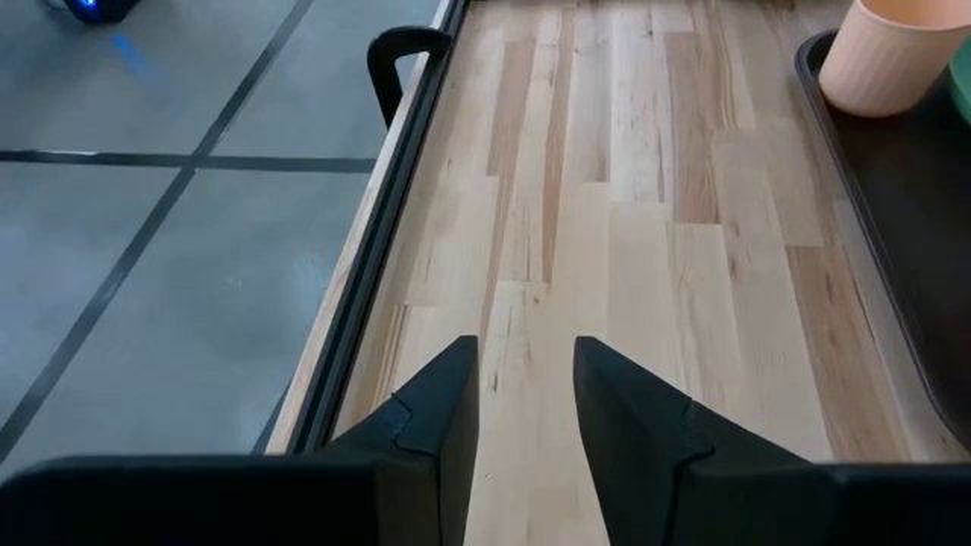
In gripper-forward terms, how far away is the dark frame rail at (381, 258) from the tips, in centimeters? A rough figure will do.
30cm.

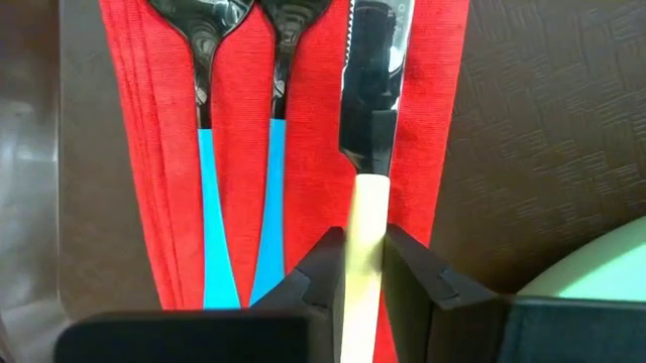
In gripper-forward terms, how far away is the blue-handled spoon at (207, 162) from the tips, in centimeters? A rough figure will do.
2cm.

